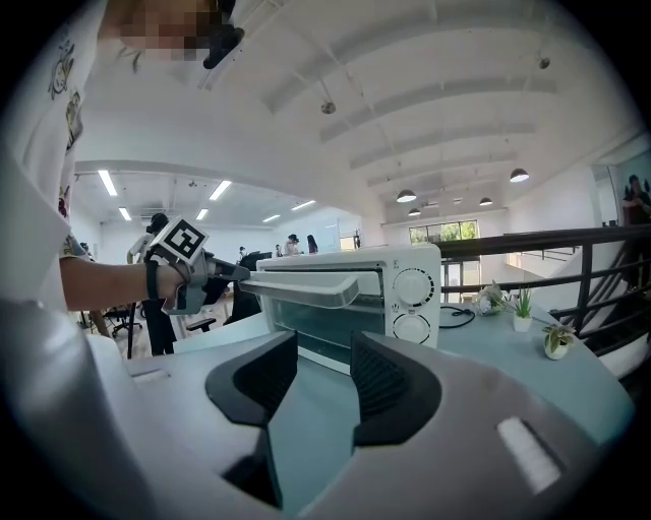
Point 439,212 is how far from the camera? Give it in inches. 184.9 in
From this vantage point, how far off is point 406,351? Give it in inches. 2.5 in
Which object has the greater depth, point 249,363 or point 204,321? point 204,321
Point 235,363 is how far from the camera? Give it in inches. 2.1 in
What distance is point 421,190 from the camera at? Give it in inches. 182.7 in
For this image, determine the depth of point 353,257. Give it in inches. 9.3 in
